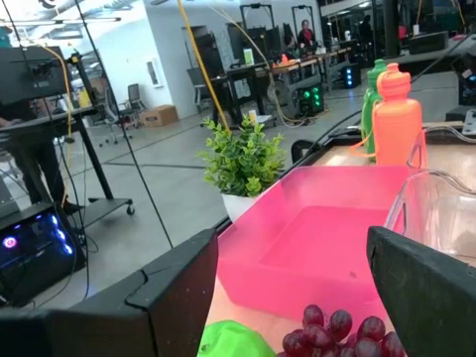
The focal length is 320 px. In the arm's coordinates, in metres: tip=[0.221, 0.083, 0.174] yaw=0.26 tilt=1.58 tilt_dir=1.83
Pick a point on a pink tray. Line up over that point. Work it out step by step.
Pink tray: at (293, 247)
Spot straight below the gripper: below the picture
Error right in the picture ≈ 0.001 m
Error up in the picture ≈ 0.285 m
Picture right, in the arm's axes = (cos(yaw), sin(yaw)) = (cos(0.26), sin(0.26)) = (0.966, 0.257)
Picture up, in the arm's axes = (-sin(yaw), cos(yaw)) = (-0.257, 0.966)
Move = error right × picture right + error up × picture up = 0.001 × (0.966, 0.257) + 0.285 × (-0.257, 0.966) = (-0.072, 0.276) m
New position = tip + move = (0.221, 0.083) + (-0.072, 0.276) = (0.149, 0.359) m
Distance to move = √((-0.072)² + 0.276²) = 0.285 m
Lined up before the move (within 0.02 m)? 0.285 ≥ 0.02, so no
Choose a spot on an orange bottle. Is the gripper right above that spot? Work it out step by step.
Orange bottle: at (396, 115)
Spot straight below the gripper: below the picture
Error right in the picture ≈ 0.175 m
Error up in the picture ≈ 0.358 m
Picture right, in the arm's axes = (cos(yaw), sin(yaw)) = (cos(0.26), sin(0.26)) = (0.966, 0.257)
Picture up, in the arm's axes = (-sin(yaw), cos(yaw)) = (-0.257, 0.966)
Move = error right × picture right + error up × picture up = 0.175 × (0.966, 0.257) + 0.358 × (-0.257, 0.966) = (0.077, 0.391) m
New position = tip + move = (0.221, 0.083) + (0.077, 0.391) = (0.298, 0.474) m
Distance to move = √(0.077² + 0.391²) = 0.399 m
Lined up (within 0.02 m)? 0.399 ≥ 0.02, so no
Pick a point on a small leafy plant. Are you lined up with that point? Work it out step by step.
Small leafy plant: at (244, 158)
Spot straight below the gripper: below the picture
Error right in the picture ≈ -0.045 m
Error up in the picture ≈ 0.334 m
Picture right, in the arm's axes = (cos(yaw), sin(yaw)) = (cos(0.26), sin(0.26)) = (0.966, 0.257)
Picture up, in the arm's axes = (-sin(yaw), cos(yaw)) = (-0.257, 0.966)
Move = error right × picture right + error up × picture up = -0.045 × (0.966, 0.257) + 0.334 × (-0.257, 0.966) = (-0.129, 0.311) m
New position = tip + move = (0.221, 0.083) + (-0.129, 0.311) = (0.092, 0.394) m
Distance to move = √((-0.129)² + 0.311²) = 0.337 m
Lined up (within 0.02 m)? 0.337 ≥ 0.02, so no
